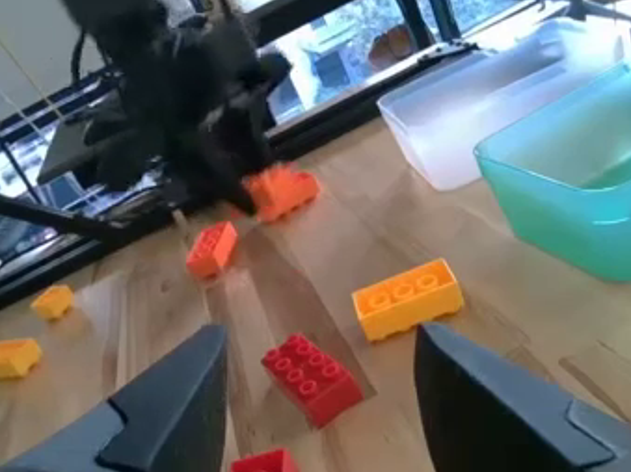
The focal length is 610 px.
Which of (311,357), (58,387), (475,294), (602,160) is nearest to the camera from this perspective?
(311,357)

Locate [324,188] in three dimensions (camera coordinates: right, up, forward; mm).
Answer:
(9, 50, 644)

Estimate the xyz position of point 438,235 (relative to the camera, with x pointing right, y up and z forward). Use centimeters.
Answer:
(9.4, 0.1, 47.7)

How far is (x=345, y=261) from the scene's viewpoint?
498 millimetres

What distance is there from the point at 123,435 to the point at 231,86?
0.43 meters

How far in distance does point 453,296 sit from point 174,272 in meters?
0.33

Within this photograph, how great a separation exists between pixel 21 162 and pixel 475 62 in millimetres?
3235

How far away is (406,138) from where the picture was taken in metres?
0.52

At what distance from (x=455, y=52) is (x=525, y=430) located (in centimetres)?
78.4

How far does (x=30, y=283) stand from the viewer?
73.0 cm

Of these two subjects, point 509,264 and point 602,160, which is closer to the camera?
point 509,264

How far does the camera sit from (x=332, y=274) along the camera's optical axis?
0.48m

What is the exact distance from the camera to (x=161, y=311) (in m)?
0.55

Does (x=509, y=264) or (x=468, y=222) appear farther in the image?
(x=468, y=222)

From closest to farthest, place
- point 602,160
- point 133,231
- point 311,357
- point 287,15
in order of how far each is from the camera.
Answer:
1. point 311,357
2. point 602,160
3. point 133,231
4. point 287,15

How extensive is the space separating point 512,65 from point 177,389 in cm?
63.1

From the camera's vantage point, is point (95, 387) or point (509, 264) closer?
point (509, 264)

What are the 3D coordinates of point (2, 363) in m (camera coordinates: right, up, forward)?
(-0.290, -0.118, 0.537)

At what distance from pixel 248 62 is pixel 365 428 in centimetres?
29.7

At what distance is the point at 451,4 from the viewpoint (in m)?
3.42

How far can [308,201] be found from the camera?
63.1 cm

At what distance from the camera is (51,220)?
70.6cm

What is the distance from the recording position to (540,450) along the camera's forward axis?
0.221ft
